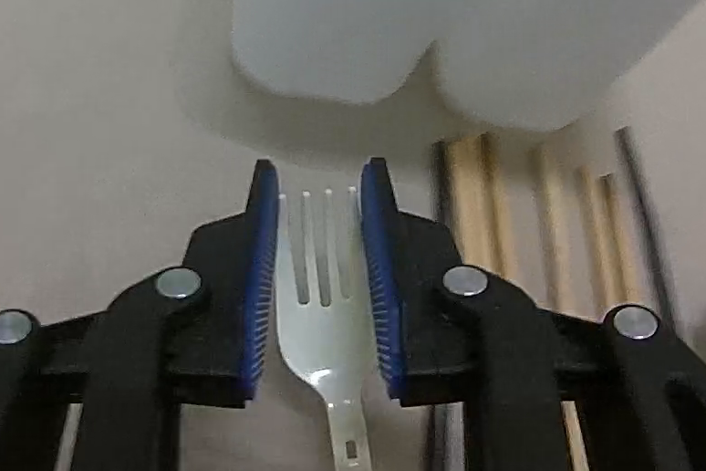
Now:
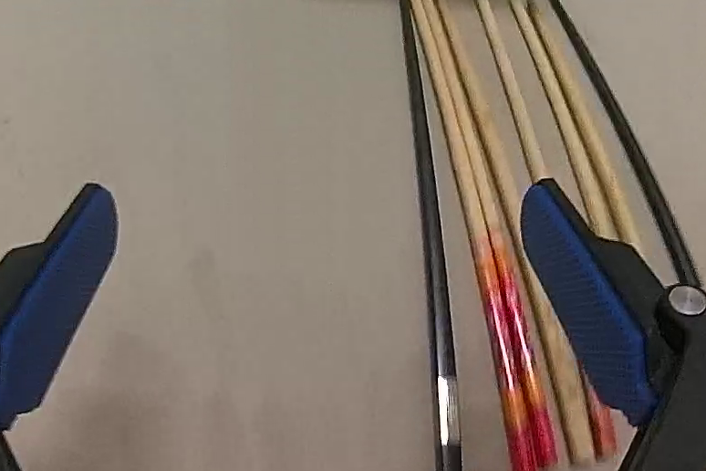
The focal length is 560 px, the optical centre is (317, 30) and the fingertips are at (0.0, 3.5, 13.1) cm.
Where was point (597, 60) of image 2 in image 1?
[672, 269]
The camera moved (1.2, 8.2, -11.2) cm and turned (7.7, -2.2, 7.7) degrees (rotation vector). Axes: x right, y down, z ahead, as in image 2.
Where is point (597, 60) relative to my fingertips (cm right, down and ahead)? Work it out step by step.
In image 1: (672, 269)
Lens distortion: too large to triangulate
Depth ≈ 26.7 cm
Right of the camera ≈ 14.7 cm
Down from the camera ≈ 1.6 cm
Offset = (right, down, depth) − fingertips = (14.7, 1.6, 26.7) − (0.0, 3.5, 13.1) = (14.7, -1.9, 13.6) cm
Between the fingers? no
